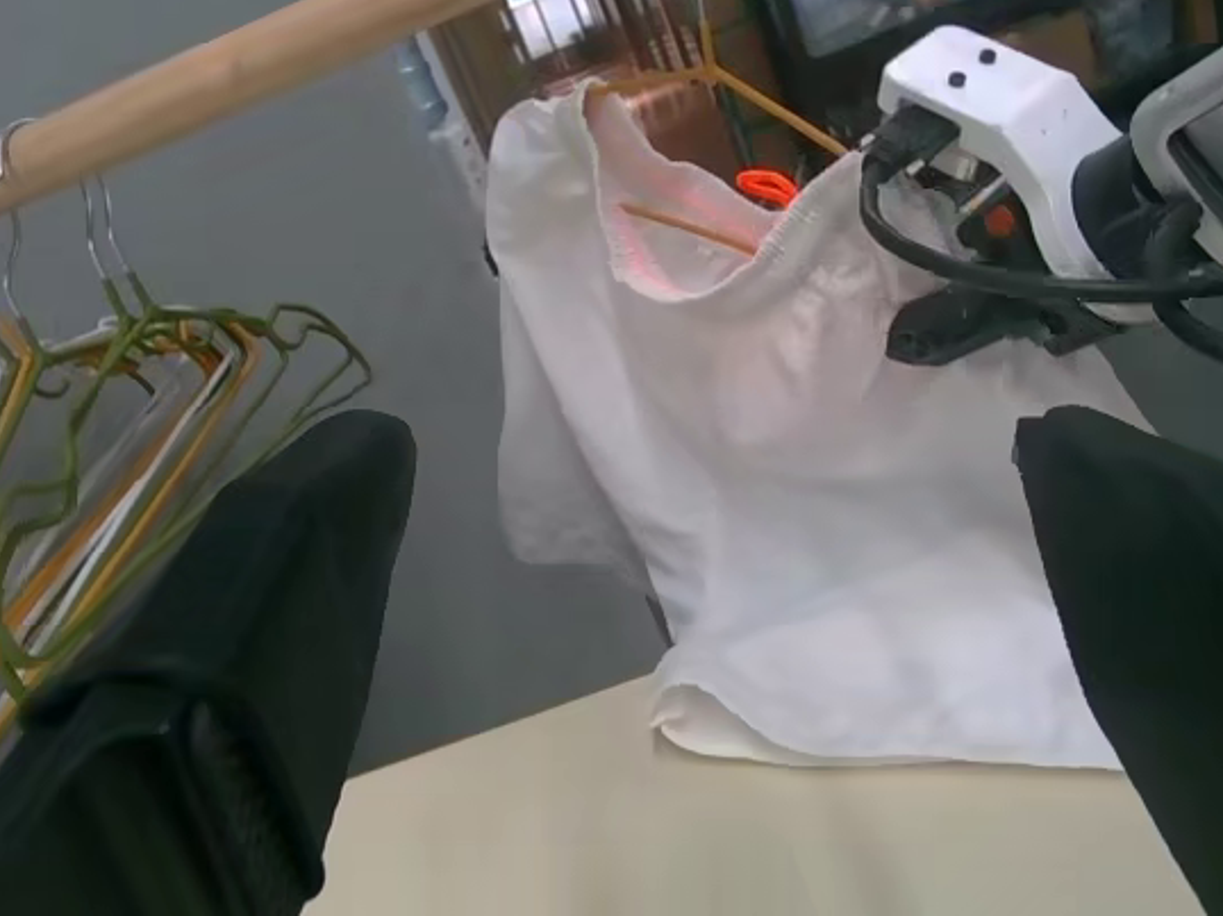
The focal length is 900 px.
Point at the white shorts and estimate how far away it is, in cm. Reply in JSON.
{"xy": [780, 510], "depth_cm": 42.0}
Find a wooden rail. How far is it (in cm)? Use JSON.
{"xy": [328, 30], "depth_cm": 32.5}
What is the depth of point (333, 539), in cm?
7.5
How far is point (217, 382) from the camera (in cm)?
46.5
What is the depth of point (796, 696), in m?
0.367
